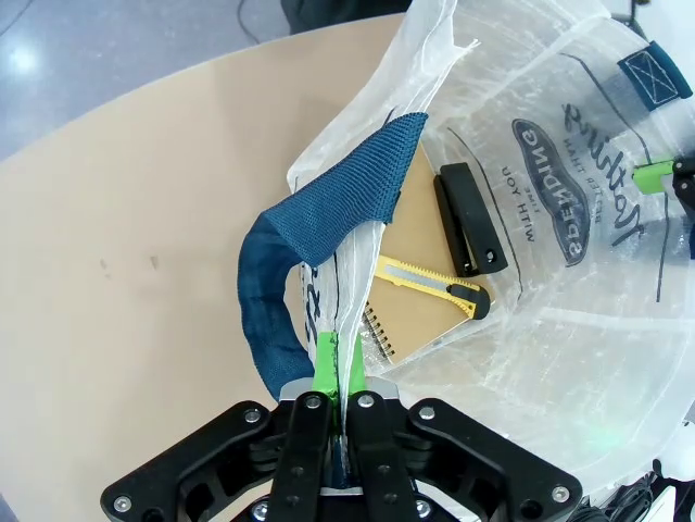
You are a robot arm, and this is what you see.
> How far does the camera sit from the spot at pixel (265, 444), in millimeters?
99 millimeters.
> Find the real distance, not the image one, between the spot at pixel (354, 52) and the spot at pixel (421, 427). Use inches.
16.9 inches.
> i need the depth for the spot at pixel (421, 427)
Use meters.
0.098 meters.
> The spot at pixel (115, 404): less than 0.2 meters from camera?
No.
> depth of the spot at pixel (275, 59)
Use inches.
15.5 inches.
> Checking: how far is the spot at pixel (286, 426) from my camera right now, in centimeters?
10.2 centimeters.
